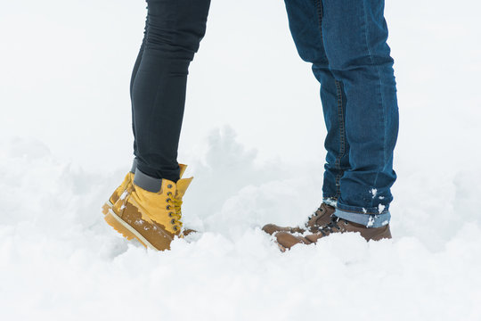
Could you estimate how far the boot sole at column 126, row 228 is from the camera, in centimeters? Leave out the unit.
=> 166.4
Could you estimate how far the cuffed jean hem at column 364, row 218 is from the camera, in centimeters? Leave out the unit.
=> 166.7
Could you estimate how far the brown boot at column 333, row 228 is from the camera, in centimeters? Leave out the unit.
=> 168.0
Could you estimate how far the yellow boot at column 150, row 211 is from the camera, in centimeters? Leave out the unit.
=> 166.3
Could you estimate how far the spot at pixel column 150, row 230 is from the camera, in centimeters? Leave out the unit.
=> 165.4
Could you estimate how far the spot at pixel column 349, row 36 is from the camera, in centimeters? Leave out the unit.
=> 158.1
